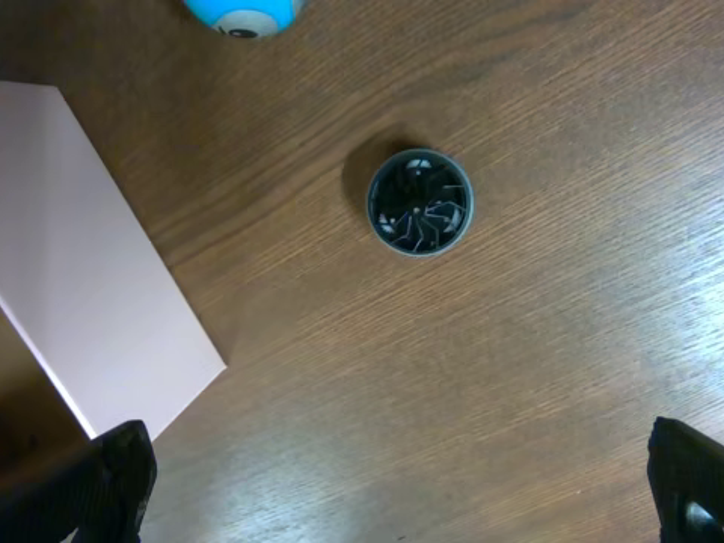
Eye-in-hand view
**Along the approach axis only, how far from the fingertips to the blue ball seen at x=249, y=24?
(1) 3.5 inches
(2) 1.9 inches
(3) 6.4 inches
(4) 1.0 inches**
3

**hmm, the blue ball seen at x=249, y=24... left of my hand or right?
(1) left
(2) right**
1

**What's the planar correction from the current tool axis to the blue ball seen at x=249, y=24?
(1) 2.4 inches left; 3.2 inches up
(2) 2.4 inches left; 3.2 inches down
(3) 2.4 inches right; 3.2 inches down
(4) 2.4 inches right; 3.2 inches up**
1

